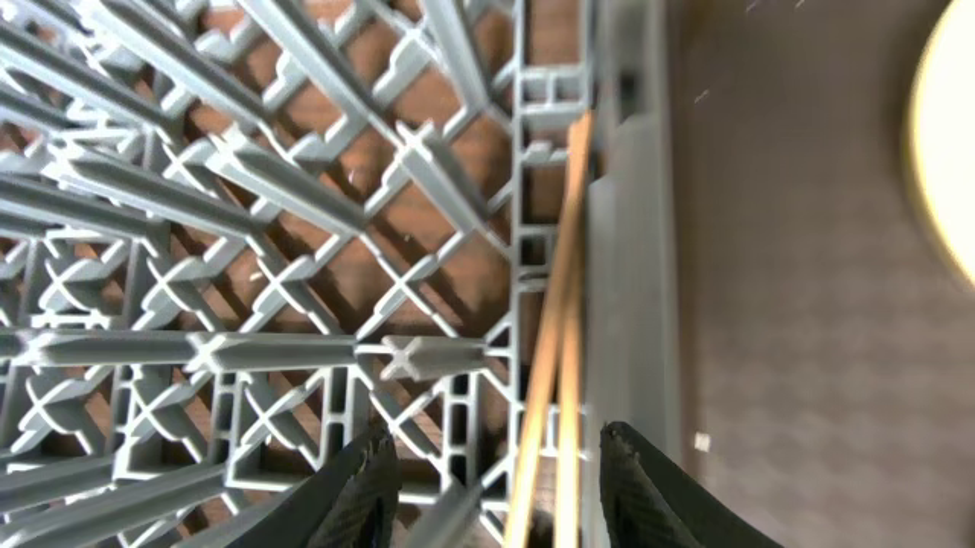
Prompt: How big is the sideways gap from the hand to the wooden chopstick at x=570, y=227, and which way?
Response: Something like 0.029 metres to the right.

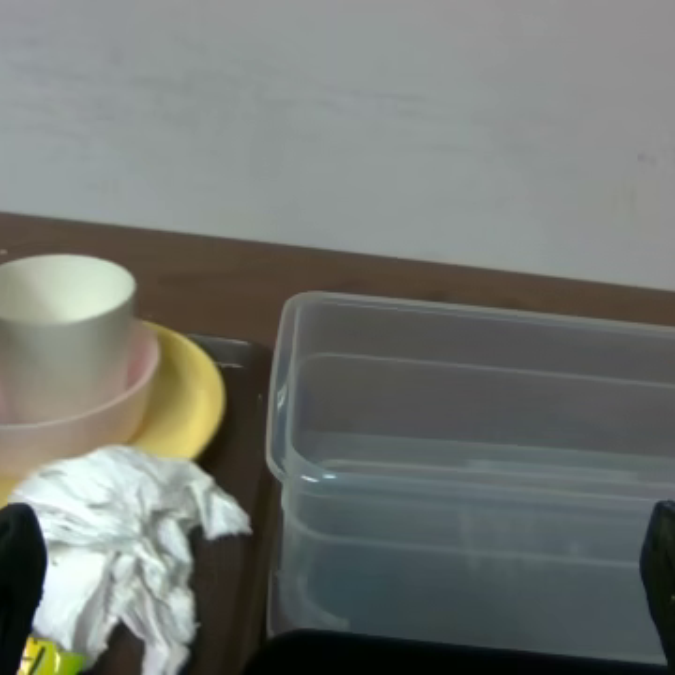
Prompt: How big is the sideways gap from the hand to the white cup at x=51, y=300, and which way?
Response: Something like 0.148 metres to the left.

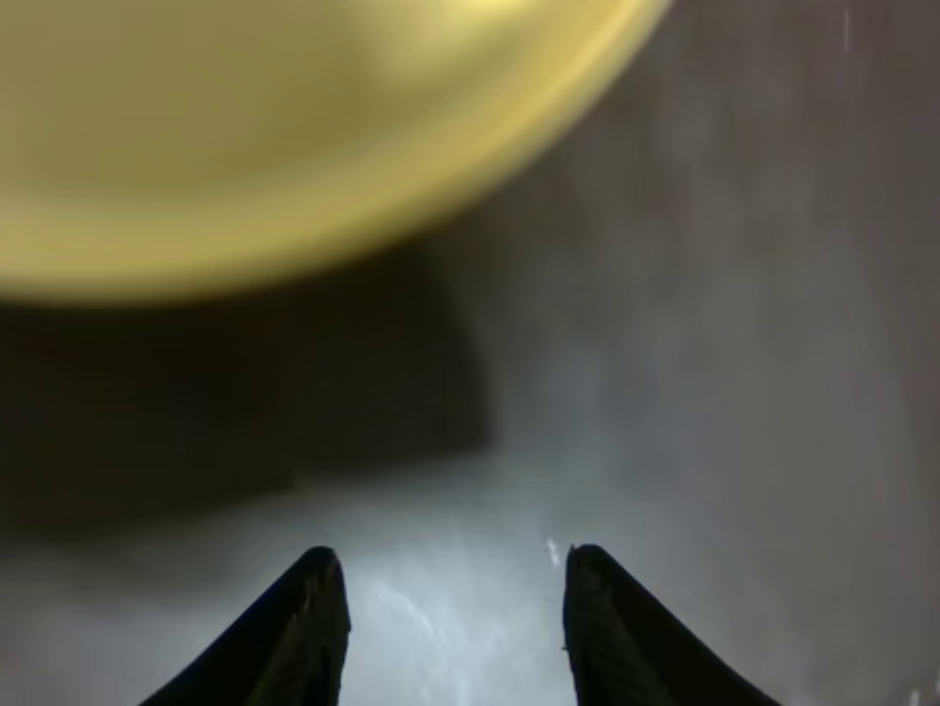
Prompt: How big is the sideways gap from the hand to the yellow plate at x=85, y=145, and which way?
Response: Something like 0.054 metres to the left.

